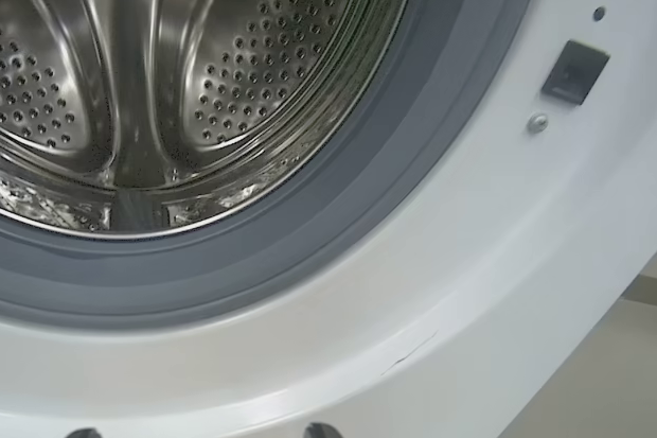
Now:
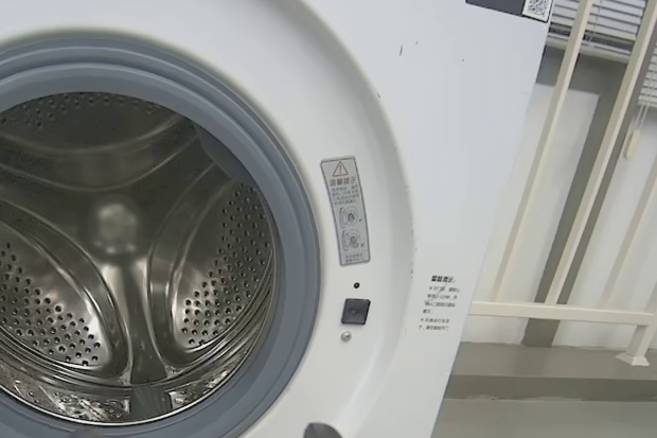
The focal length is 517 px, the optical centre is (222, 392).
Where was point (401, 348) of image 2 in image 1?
[630, 166]
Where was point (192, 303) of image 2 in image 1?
[216, 73]
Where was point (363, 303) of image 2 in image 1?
[594, 60]
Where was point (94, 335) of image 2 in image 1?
[67, 102]
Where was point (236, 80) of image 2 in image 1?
out of view
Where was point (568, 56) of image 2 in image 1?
out of view
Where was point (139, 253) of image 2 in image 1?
out of view
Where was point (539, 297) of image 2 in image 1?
hidden
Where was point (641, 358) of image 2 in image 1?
out of view
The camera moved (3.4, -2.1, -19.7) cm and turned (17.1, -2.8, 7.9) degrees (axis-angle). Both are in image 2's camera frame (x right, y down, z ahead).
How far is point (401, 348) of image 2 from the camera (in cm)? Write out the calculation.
In image 1: (630, 166)
Lens distortion: too large to triangulate
Estimated depth ≈ 44.2 cm
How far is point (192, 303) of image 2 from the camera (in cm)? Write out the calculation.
In image 1: (216, 73)
Lens distortion: too large to triangulate
Estimated depth ≈ 78.7 cm
